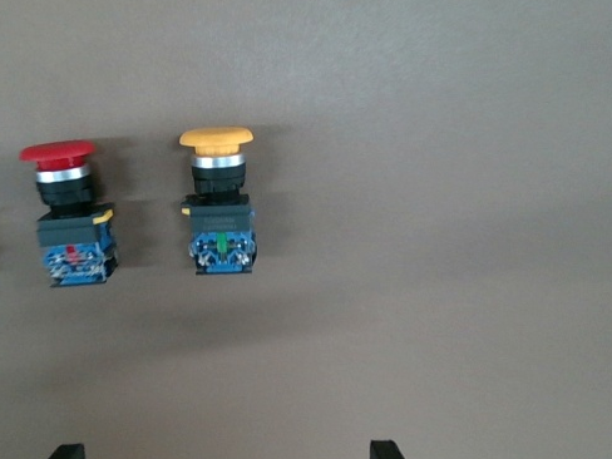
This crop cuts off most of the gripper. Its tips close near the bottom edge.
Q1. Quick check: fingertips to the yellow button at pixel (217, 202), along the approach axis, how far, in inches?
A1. 4.6 in.

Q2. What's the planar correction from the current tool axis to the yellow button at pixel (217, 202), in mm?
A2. 12 mm to the left, then 87 mm up.

